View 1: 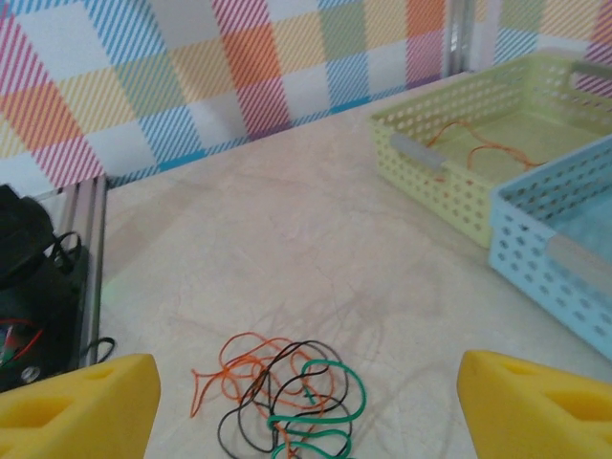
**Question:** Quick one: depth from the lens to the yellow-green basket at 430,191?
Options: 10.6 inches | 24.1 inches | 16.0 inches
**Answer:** 16.0 inches

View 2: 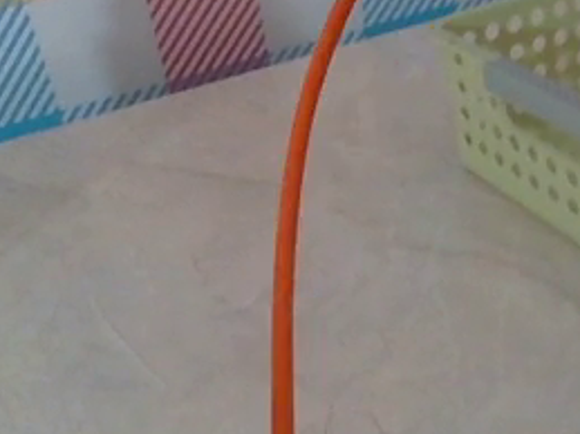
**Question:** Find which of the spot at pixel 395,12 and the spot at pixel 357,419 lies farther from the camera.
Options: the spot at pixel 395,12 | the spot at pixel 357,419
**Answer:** the spot at pixel 395,12

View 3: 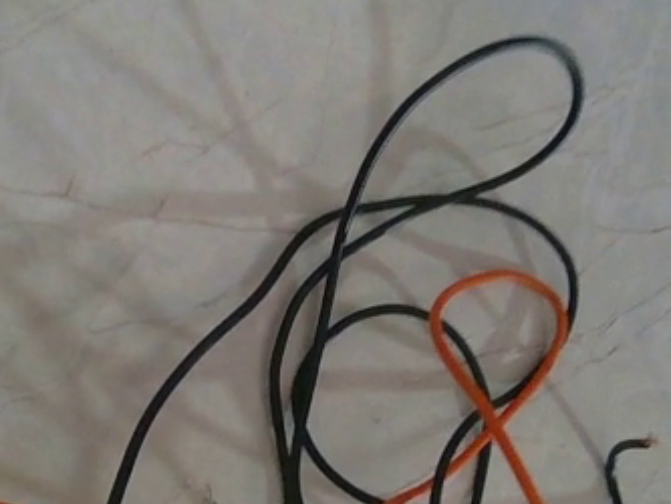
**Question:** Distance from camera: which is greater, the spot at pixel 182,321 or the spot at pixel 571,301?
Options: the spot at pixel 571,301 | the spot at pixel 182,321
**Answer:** the spot at pixel 571,301

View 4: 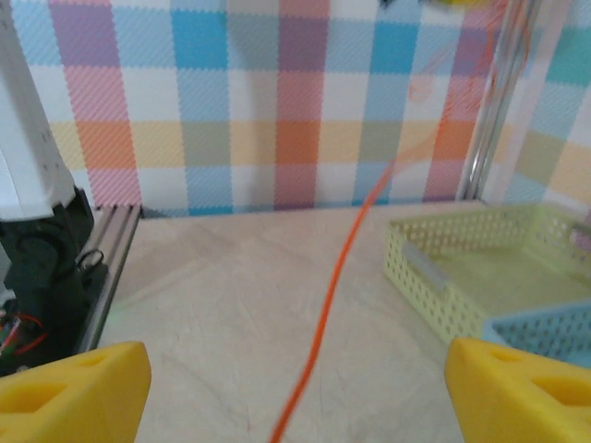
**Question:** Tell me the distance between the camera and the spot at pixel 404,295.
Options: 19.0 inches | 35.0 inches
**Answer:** 19.0 inches

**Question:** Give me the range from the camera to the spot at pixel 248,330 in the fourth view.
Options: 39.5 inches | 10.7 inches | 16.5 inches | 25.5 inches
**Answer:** 16.5 inches

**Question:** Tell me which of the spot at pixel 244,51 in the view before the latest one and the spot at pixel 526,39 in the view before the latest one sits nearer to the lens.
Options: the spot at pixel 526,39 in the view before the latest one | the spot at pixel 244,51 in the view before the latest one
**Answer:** the spot at pixel 244,51 in the view before the latest one

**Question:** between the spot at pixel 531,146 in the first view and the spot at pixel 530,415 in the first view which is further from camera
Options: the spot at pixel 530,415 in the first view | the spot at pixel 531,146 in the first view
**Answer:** the spot at pixel 531,146 in the first view

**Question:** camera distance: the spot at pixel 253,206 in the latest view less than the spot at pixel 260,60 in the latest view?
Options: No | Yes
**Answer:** No

